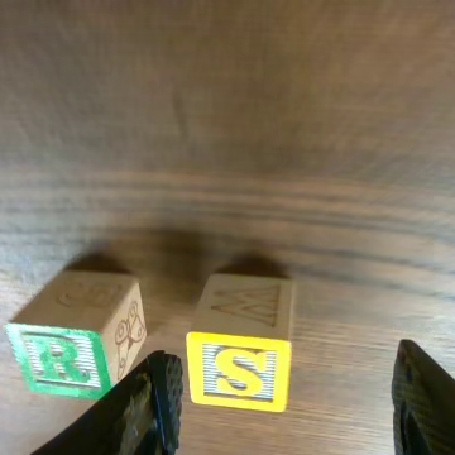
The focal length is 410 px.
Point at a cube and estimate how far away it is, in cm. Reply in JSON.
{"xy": [76, 333], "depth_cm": 12.3}
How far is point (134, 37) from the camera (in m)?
0.113
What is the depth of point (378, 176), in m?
0.124
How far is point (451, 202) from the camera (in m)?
0.126
